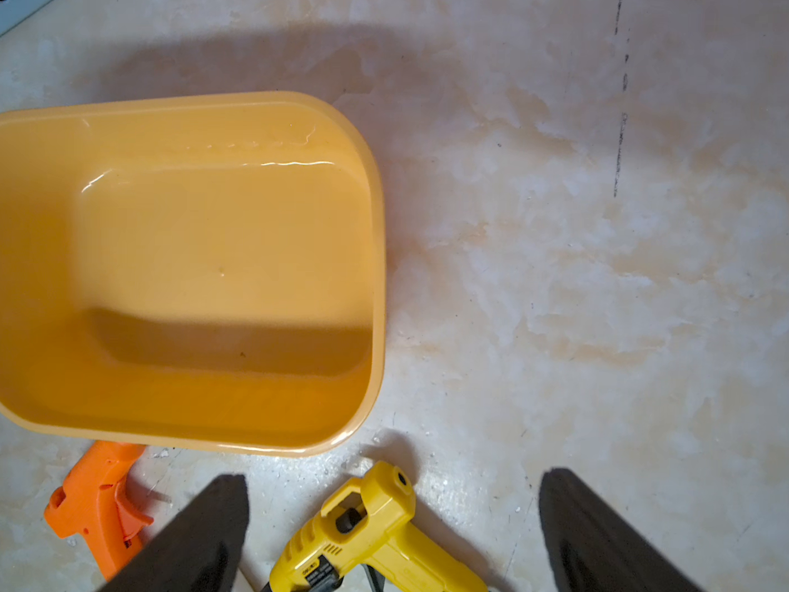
Does pointing the jaws straight at the orange glue gun @ column 90, row 508 require an upward or a downward shift in the gripper camera image? down
